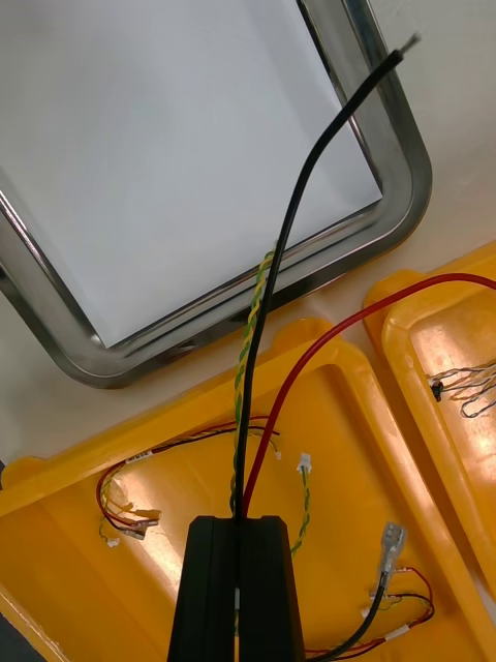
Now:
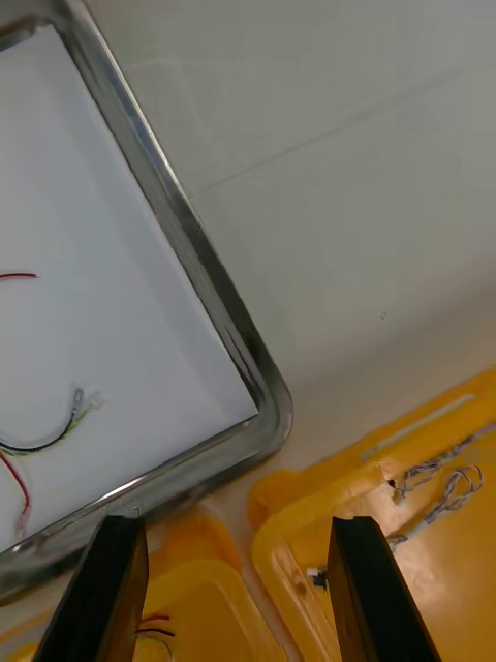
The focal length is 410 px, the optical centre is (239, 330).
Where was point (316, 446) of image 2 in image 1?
[445, 244]
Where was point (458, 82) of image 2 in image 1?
out of view
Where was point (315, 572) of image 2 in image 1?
[431, 383]
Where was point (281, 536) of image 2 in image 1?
[417, 317]
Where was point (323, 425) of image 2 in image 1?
[456, 219]
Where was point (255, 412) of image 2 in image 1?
[379, 196]
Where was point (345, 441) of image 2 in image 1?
[480, 238]
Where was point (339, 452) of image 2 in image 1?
[471, 251]
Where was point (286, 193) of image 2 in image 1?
out of view
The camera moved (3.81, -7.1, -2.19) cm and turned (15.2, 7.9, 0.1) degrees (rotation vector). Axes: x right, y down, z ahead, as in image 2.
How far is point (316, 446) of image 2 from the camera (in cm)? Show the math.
Match in image 1: (445, 244)
Lens distortion: small
Without the rotation = (445, 244) rotated by (-15.2, -7.9, -0.1) degrees = (375, 356)
Shift in y = 356 - 446 = -90 px
Pixels from centre = 356 - 330 = 26 px
Depth = (focal length · move down - pixels from centre · move ahead) / shift = (410 · (-7.1) - 26 · (-2.19)) / (-90) = (-2911 - (-56.94)) / (-90) = -2854.06 / (-90) = 31.7 cm
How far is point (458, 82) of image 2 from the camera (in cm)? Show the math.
Match in image 1: out of view, so can't triangulate
Estimated depth ≈ 30.4 cm
